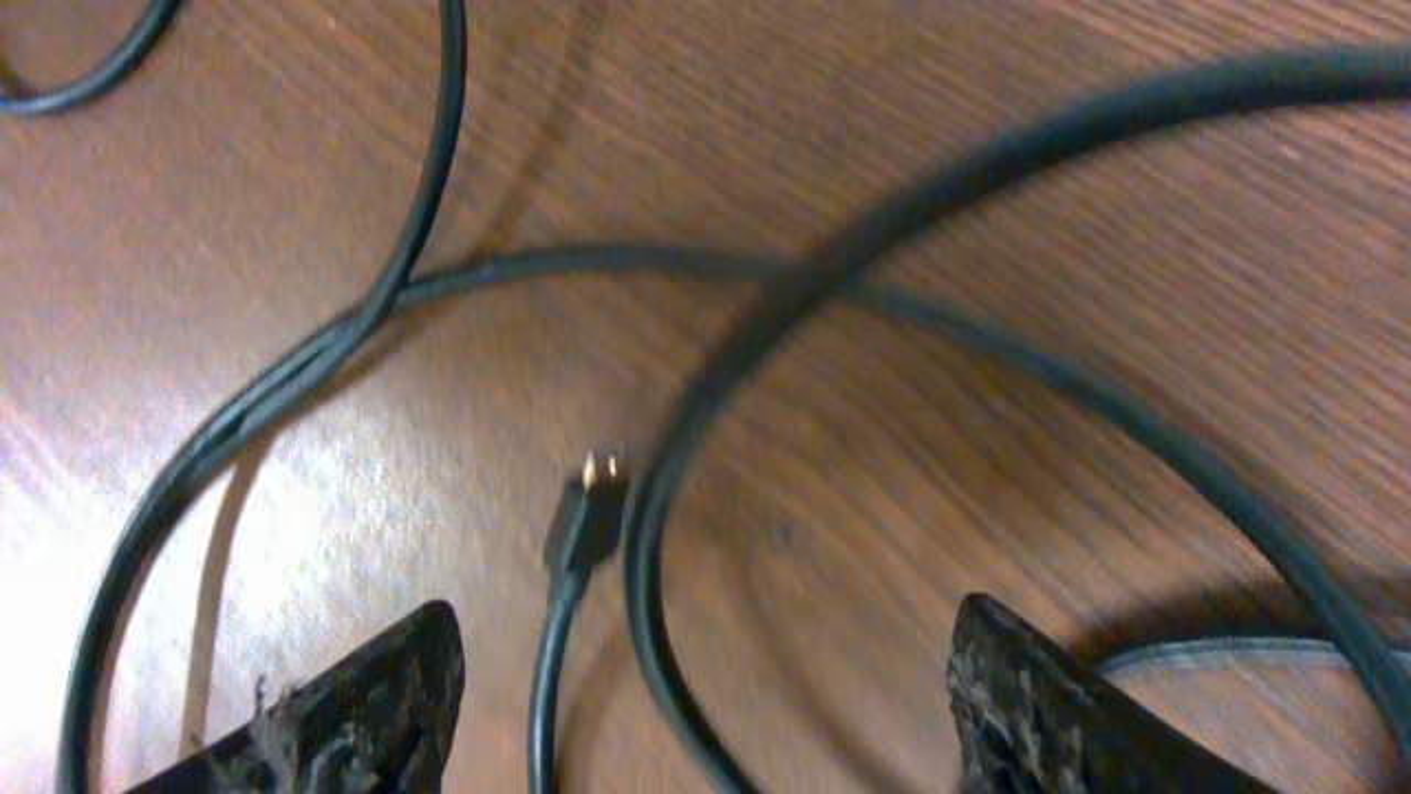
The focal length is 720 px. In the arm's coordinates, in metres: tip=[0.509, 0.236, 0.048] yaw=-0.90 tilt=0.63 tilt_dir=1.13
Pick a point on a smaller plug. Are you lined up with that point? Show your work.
Smaller plug: at (585, 530)
Spot straight below the gripper: (781, 597)
Offset right in the picture ≈ -0.038 m
Offset up in the picture ≈ 0.013 m
Picture right, in the arm's axes = (cos(yaw), sin(yaw)) = (cos(-0.90), sin(-0.90)) = (0.622, -0.783)
Picture up, in the arm's axes = (-sin(yaw), cos(yaw)) = (0.783, 0.622)
Move = offset right × picture right + offset up × picture up = -0.038 × (0.622, -0.783) + 0.013 × (0.783, 0.622) = (-0.013, 0.038) m
Goal = tip + move = (0.509, 0.236) + (-0.013, 0.038) = (0.496, 0.274) m
Distance to move = √((-0.013)² + 0.038²) = 0.040 m
Lined up (within 0.02 m)? 0.040 ≥ 0.02, so no
